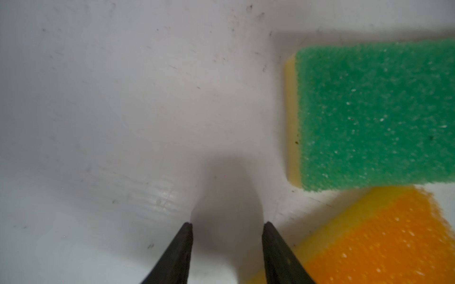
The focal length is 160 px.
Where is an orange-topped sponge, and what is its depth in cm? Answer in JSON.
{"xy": [387, 241], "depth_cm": 8.2}
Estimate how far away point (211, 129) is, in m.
0.095
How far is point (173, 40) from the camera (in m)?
0.091
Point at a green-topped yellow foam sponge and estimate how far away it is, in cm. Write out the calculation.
Position in the image: (370, 97)
Opposite edges: (368, 44), (375, 185)
Span in the image = √((375 − 368)² + (185 − 44)²) = 141 px
Actual span ≈ 6.6 cm
Distance from the camera = focal length × actual span / span in the image = 160 × 6.6 / 141 = 7.5 cm
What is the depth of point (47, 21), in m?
0.090
